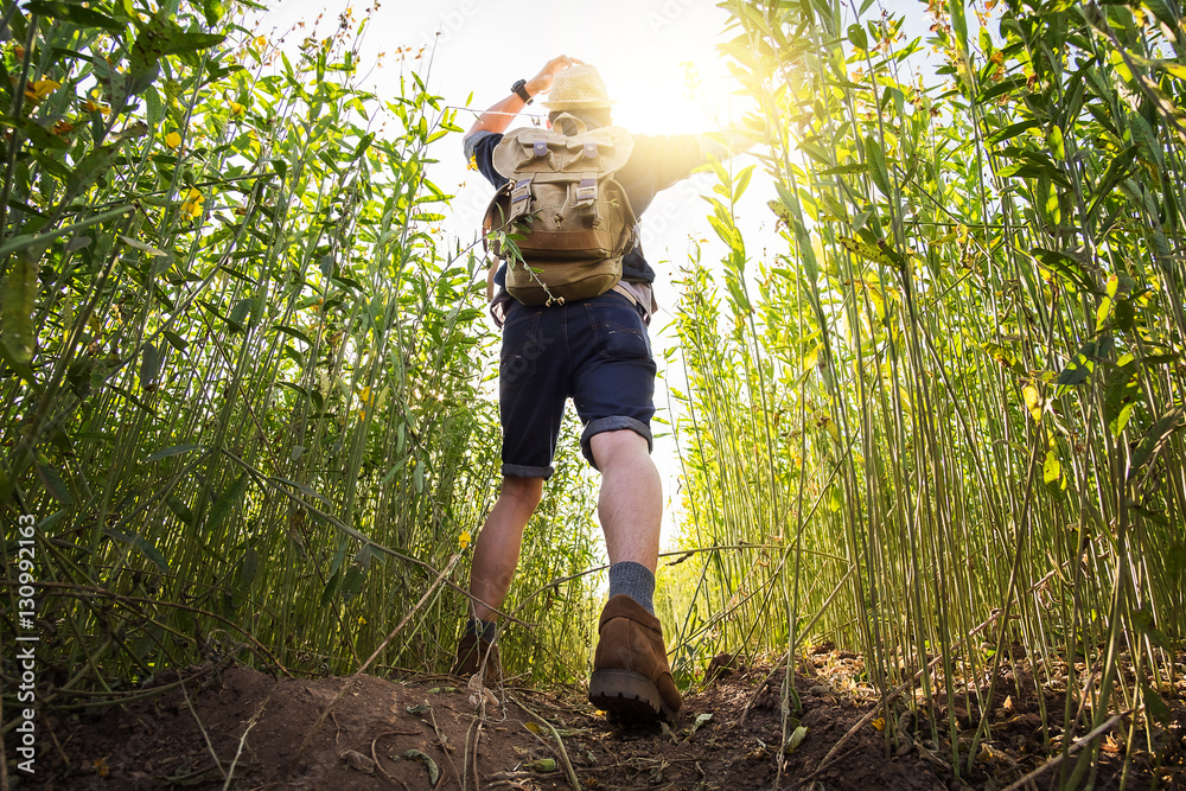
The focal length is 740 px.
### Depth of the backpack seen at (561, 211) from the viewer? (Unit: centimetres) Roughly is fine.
168 centimetres

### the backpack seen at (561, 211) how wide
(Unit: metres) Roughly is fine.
0.33 metres

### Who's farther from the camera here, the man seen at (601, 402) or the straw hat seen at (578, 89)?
the straw hat

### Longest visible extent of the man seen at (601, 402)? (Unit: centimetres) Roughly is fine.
146 centimetres

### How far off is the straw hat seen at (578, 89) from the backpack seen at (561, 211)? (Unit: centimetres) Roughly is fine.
54 centimetres

